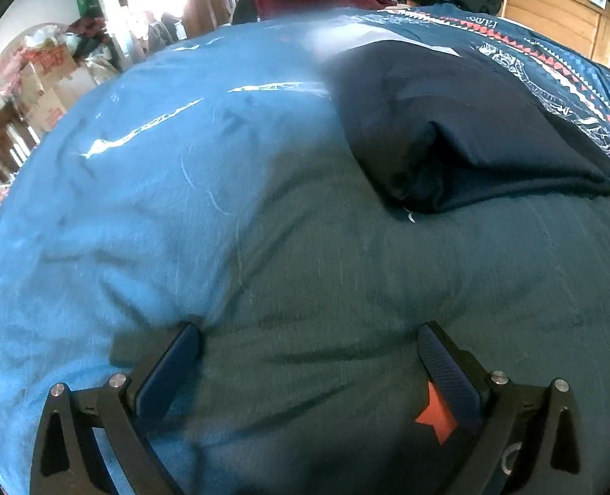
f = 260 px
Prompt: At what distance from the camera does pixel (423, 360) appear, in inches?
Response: 3.8 inches from the camera.

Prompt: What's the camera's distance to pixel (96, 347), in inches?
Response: About 4.1 inches.

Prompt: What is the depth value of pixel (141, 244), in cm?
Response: Estimated at 14.0 centimetres.

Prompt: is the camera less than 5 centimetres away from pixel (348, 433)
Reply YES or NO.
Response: NO

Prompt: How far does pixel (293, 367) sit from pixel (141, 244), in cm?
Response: It comes to 11.8 centimetres.

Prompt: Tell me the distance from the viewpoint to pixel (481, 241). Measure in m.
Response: Somewhere near 0.128 metres.

